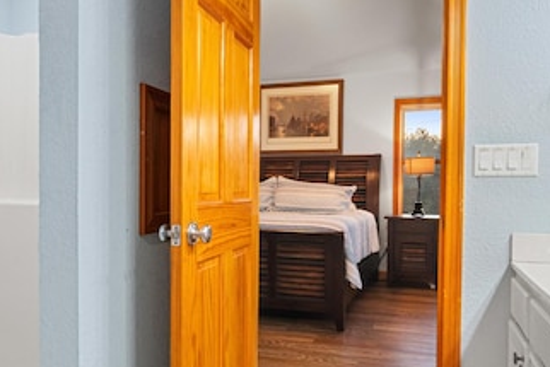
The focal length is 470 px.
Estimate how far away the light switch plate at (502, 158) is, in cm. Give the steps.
Edge pixels: (473, 160), (539, 160)
Actual size ≈ 24.2 cm
Apparent size = 539 - 473 = 66 px
Depth = focal length * actual size / apparent size = 470 * 24.2 / 66 = 172.3 cm
